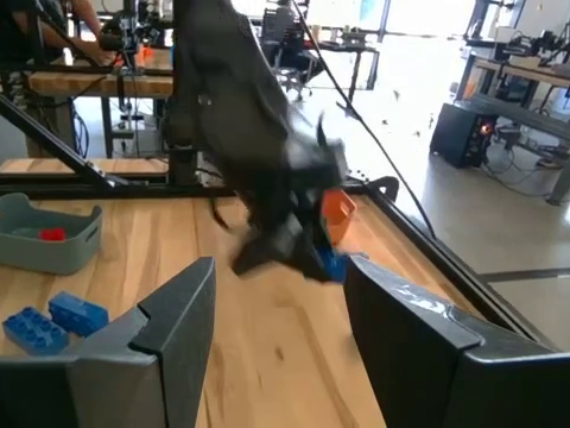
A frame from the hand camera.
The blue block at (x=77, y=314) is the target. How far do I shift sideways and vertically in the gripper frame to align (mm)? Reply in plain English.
To line the gripper up with the blue block at (x=77, y=314) in its own frame, it should move 192 mm left and 182 mm down.

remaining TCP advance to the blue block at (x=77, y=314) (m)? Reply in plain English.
Counting only the direction the gripper points, the blue block at (x=77, y=314) is ahead of the jaw tips by 0.237 m.

